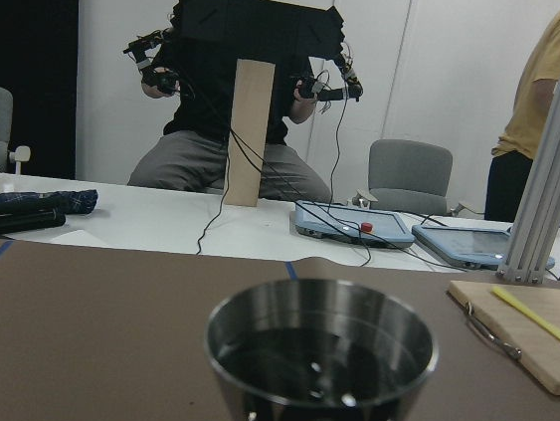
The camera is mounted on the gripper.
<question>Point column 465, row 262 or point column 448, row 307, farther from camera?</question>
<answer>Point column 465, row 262.</answer>
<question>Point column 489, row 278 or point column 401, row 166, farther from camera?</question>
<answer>Point column 401, row 166.</answer>
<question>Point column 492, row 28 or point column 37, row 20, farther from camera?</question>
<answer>Point column 492, row 28.</answer>
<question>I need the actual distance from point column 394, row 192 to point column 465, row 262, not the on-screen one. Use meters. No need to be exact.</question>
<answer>Around 1.3 m.</answer>
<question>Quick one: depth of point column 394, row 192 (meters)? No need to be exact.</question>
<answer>Around 2.3 m.</answer>
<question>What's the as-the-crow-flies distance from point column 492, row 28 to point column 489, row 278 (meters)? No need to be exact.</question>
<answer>Around 2.4 m.</answer>
